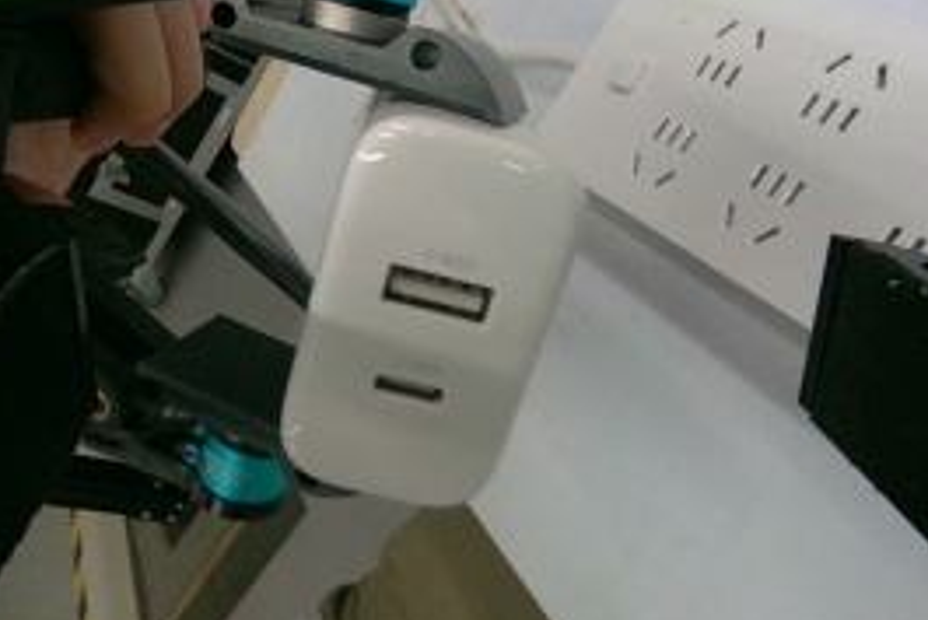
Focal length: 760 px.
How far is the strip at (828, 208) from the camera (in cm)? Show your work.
True size ≈ 8.9 cm
Opposite edges: (802, 323), (870, 30)
Size in pixels = sqrt((870 - 802)^2 + (323 - 30)^2) = 301 px
Depth = focal length * true size / size in pixels = 760 * 8.9 / 301 = 22.5 cm
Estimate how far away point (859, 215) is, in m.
0.205
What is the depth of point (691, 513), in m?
0.239
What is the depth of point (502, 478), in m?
0.298
